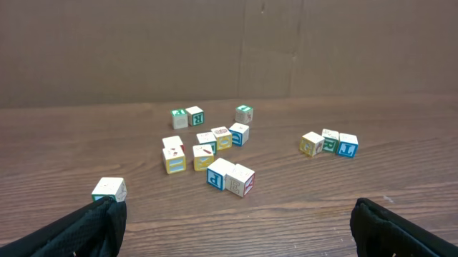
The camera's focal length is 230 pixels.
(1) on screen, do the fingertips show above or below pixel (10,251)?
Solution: above
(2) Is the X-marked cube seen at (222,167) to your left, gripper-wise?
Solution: yes
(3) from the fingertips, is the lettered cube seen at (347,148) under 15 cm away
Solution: no
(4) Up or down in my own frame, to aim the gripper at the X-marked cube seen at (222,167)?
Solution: down
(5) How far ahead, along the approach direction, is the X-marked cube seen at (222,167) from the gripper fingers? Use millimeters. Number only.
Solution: 207
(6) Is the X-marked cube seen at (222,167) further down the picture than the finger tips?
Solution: no
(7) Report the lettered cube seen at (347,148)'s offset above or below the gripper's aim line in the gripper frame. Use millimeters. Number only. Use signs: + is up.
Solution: -143
